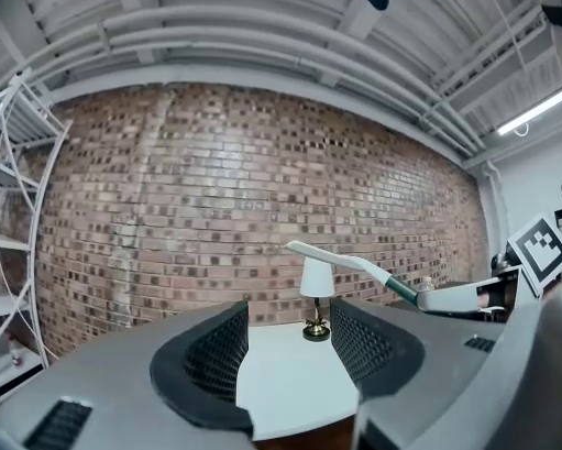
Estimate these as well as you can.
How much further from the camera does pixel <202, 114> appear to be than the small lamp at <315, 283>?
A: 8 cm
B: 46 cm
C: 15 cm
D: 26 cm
D
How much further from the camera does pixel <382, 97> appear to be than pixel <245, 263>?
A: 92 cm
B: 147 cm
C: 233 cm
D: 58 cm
D
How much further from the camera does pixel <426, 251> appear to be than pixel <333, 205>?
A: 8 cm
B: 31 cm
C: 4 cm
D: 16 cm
D
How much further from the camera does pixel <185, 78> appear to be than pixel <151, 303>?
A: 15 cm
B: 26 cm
B
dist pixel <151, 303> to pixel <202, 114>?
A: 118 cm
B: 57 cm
A
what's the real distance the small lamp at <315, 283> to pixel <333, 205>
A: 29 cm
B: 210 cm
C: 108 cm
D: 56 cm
D
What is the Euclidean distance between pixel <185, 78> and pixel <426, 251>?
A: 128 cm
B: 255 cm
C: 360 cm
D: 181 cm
B
